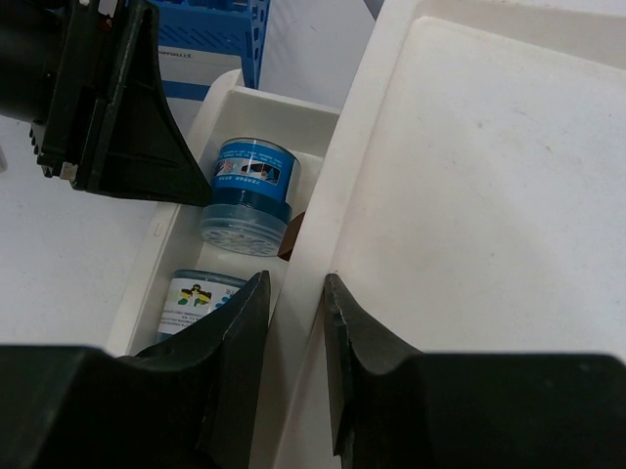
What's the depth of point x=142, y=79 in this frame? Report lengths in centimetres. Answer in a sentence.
The estimated depth of point x=142, y=79 from the camera is 20 centimetres.
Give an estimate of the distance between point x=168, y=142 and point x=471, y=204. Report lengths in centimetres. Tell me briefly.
Going straight from point x=168, y=142 to point x=471, y=204 covers 17 centimetres.
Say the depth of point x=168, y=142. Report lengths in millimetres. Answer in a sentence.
In this image, the depth of point x=168, y=142 is roughly 221 millimetres.
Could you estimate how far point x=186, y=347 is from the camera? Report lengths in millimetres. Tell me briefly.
Measured from the camera, point x=186, y=347 is 78 millimetres away.
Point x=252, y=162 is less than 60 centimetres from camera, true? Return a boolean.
True
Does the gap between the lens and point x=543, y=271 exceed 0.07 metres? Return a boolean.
True
